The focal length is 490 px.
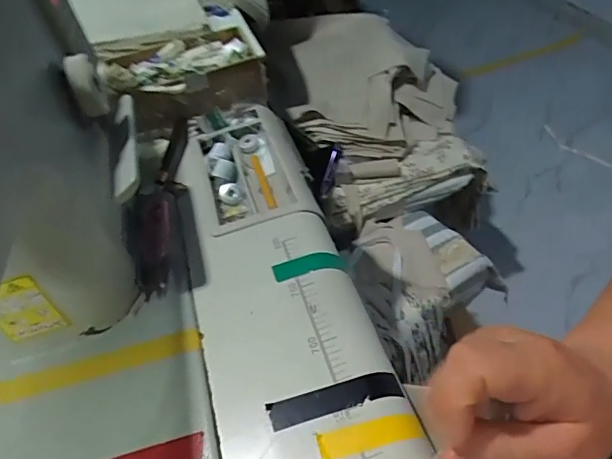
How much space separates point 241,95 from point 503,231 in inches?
37.36

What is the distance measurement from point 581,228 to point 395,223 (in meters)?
0.732

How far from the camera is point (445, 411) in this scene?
0.213 m

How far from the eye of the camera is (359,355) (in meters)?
0.323

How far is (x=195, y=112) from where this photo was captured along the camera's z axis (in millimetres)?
513

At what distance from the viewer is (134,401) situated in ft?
1.136

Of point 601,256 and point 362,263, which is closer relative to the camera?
point 362,263

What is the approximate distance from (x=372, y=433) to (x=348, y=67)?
849 mm

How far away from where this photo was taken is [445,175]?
88.9 cm

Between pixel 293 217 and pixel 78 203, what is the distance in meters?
0.164

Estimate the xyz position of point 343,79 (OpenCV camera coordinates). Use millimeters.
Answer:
(79, -309, 1014)

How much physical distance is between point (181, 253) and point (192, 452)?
0.512 ft

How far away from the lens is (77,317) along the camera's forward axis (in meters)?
0.345

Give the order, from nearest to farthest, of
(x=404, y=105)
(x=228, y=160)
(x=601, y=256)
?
(x=228, y=160) < (x=404, y=105) < (x=601, y=256)

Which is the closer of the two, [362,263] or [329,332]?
[329,332]

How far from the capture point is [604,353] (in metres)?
0.257

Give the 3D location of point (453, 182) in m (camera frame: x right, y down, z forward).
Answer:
(0.272, -0.086, 0.894)

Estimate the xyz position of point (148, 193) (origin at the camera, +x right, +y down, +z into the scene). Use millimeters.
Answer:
(-137, -32, 444)

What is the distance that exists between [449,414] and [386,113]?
756 mm

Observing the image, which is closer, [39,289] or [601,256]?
[39,289]

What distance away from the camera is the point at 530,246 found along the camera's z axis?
1243mm

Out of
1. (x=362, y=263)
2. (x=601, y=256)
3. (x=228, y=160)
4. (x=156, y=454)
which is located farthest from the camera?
(x=601, y=256)

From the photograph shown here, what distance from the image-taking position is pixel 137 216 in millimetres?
430
